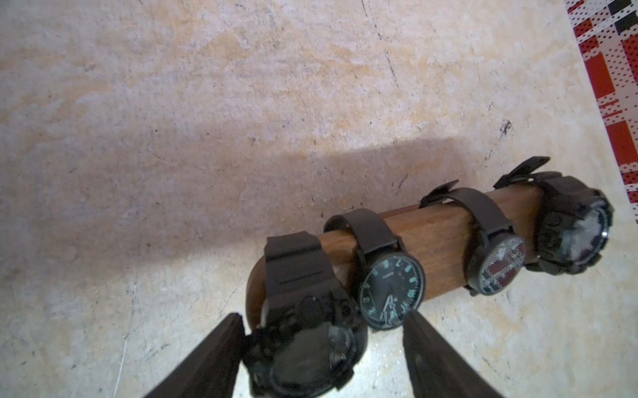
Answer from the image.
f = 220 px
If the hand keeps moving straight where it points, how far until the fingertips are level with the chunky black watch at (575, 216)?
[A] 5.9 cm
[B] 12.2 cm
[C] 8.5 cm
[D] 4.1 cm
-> [A] 5.9 cm
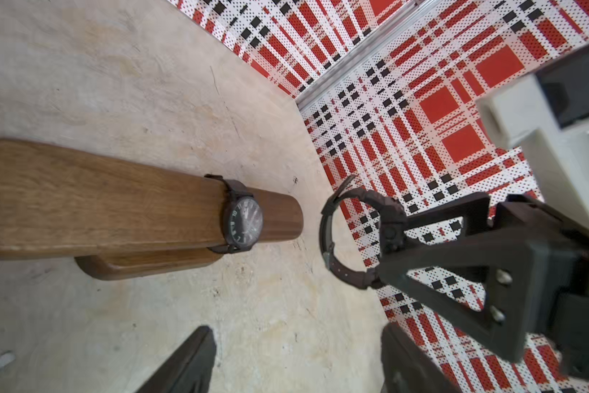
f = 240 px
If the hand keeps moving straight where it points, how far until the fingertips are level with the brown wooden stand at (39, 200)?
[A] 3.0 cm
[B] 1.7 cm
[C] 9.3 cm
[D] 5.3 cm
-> [A] 3.0 cm
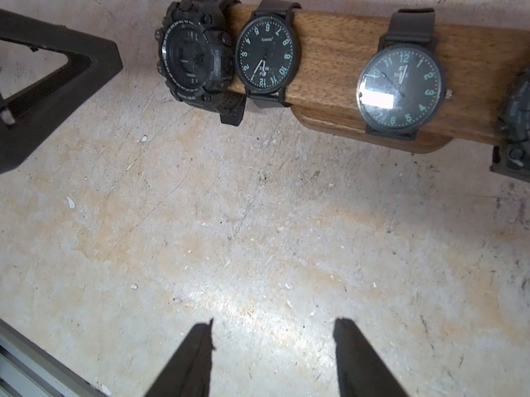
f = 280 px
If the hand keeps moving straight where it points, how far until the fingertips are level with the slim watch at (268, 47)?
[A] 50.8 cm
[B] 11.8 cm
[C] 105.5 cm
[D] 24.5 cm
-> [B] 11.8 cm
